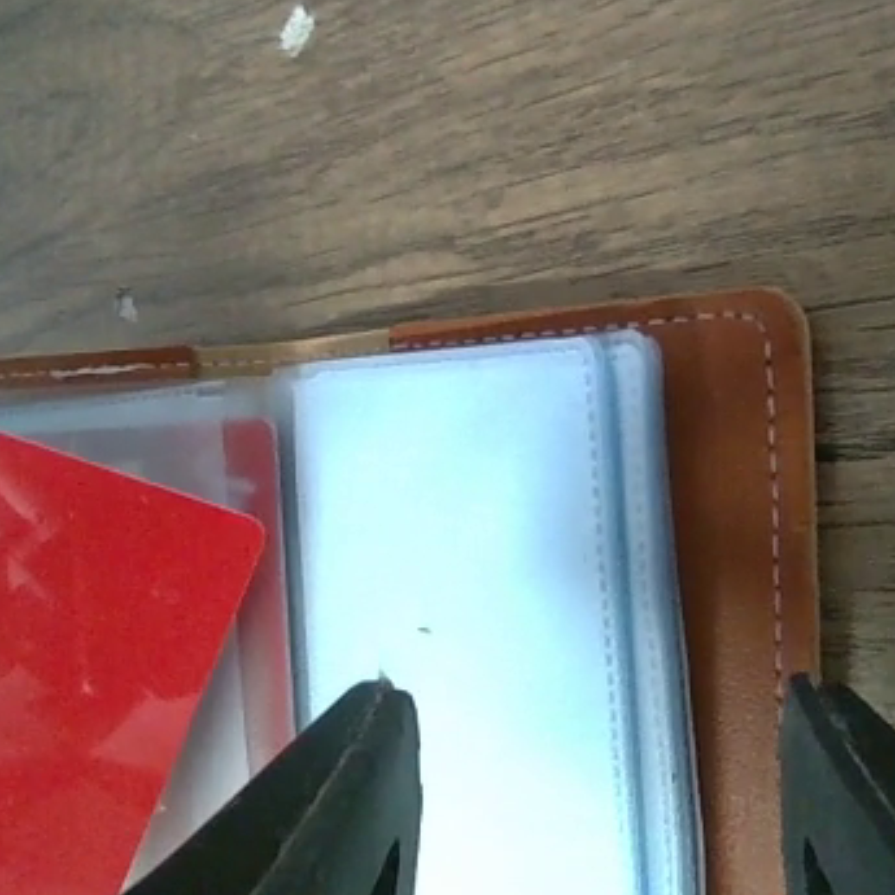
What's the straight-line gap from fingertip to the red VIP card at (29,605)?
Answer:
3.1 inches.
